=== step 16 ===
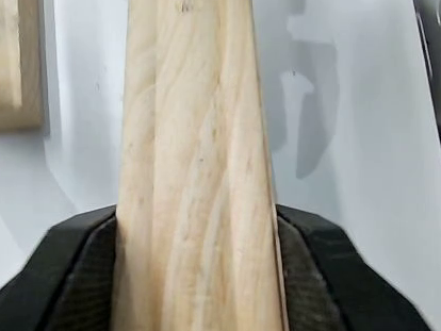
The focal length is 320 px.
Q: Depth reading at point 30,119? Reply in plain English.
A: Point 30,119 sits 7.6 inches from the camera.
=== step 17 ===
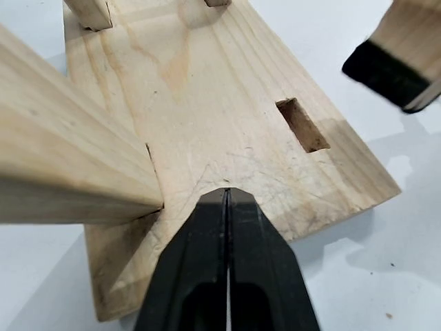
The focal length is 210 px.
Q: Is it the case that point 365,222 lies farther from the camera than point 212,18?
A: No.
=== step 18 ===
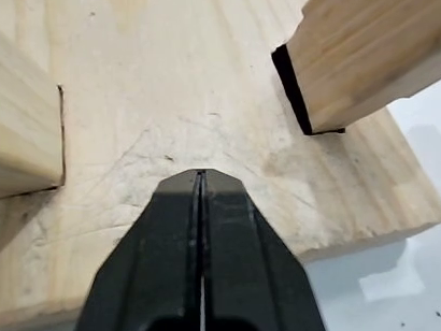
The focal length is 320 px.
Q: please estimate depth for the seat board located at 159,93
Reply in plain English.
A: The distance from the camera to the seat board located at 159,93 is 4.5 inches.
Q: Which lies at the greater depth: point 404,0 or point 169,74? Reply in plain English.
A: Of the pair point 404,0 and point 169,74, the one farther out is point 169,74.
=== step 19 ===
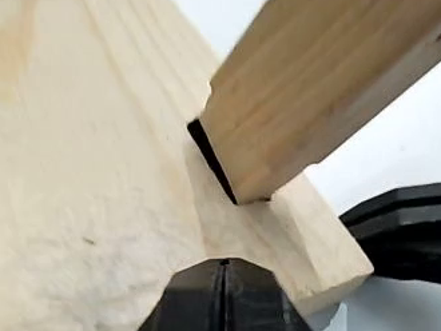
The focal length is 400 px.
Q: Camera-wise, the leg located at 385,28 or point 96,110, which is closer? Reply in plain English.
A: Looking at the leg located at 385,28 and point 96,110, the camera sits closer to the leg located at 385,28.
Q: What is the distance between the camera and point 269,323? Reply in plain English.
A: In camera coordinates, point 269,323 has a depth of 2.5 inches.
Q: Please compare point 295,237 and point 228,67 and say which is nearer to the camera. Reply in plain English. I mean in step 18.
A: Of point 295,237 and point 228,67, the one in front from the camera's view is point 295,237.
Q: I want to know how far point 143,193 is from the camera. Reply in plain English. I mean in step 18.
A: Measured from the camera, point 143,193 is 3.8 inches away.
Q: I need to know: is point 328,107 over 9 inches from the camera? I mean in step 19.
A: No.
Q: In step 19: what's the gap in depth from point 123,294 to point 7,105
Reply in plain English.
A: Measured from the camera, point 7,105 sits behind point 123,294 by 1.3 inches.
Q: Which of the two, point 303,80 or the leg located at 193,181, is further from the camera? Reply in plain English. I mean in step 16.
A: Of point 303,80 and the leg located at 193,181, the one farther from the camera is point 303,80.
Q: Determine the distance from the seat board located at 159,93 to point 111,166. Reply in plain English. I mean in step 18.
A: The seat board located at 159,93 and point 111,166 are 1.3 inches apart.
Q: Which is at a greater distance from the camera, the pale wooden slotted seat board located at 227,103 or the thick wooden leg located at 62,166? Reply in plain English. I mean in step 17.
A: Between the pale wooden slotted seat board located at 227,103 and the thick wooden leg located at 62,166, the more distant from the lens is the pale wooden slotted seat board.
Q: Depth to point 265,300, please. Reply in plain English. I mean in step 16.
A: The camera is separated from point 265,300 by 2.9 inches.
